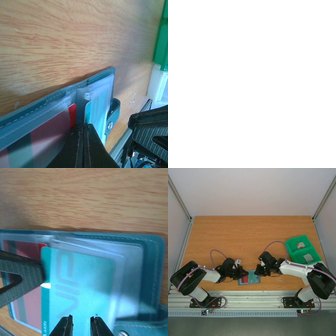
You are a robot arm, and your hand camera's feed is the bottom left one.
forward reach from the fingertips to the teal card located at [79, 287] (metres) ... 0.030
